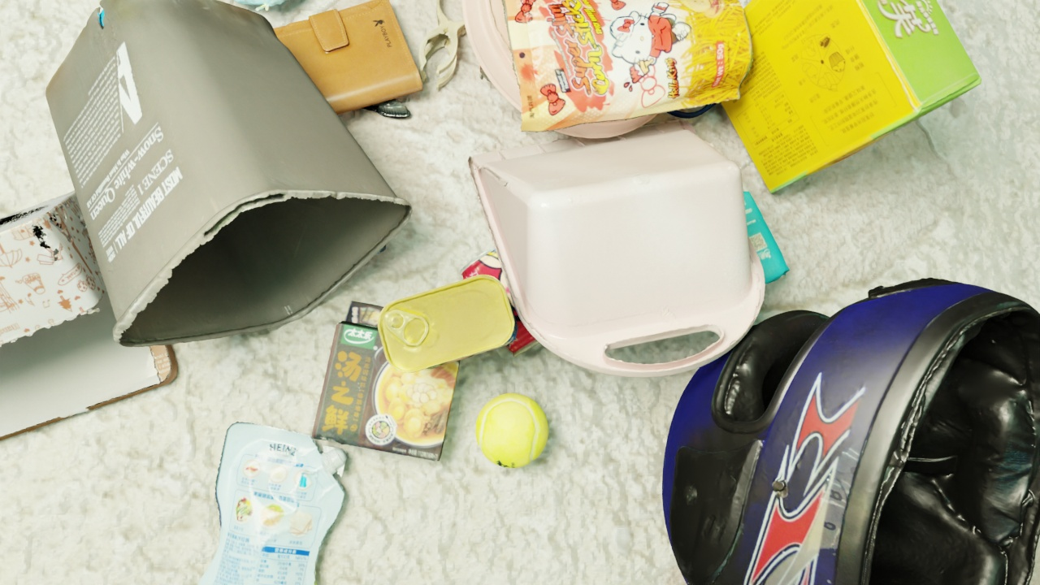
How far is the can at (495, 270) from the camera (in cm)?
67.6
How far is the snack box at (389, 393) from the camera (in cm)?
66.8
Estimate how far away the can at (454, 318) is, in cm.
60.2
